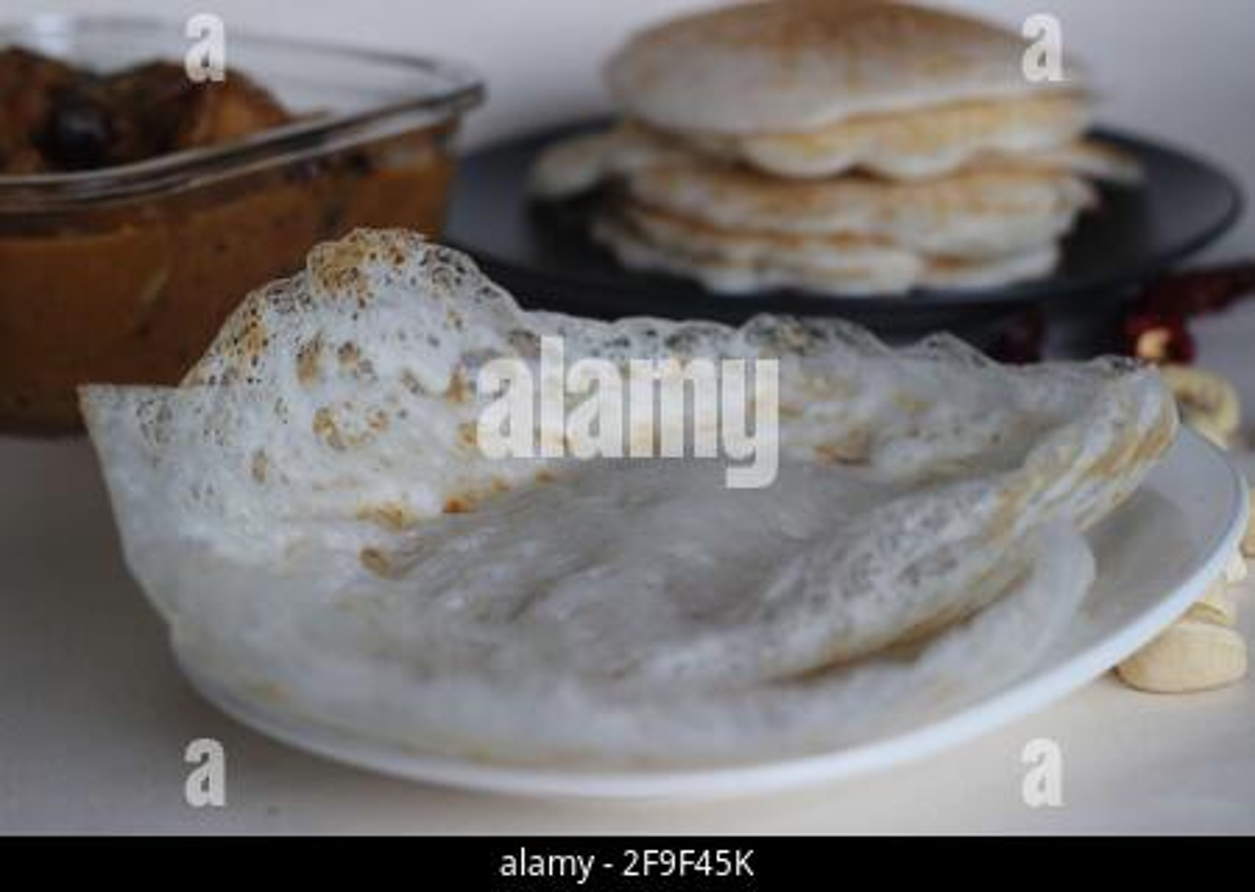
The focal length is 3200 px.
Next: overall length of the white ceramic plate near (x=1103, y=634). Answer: 193 millimeters
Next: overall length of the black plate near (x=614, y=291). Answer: 221 millimeters
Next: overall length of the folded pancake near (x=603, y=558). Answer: 178 millimeters
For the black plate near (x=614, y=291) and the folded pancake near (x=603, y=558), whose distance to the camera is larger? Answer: The black plate
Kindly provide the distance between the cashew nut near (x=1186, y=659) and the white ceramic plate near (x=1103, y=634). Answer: 48 millimeters
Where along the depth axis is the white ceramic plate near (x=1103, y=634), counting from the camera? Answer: 579 millimeters
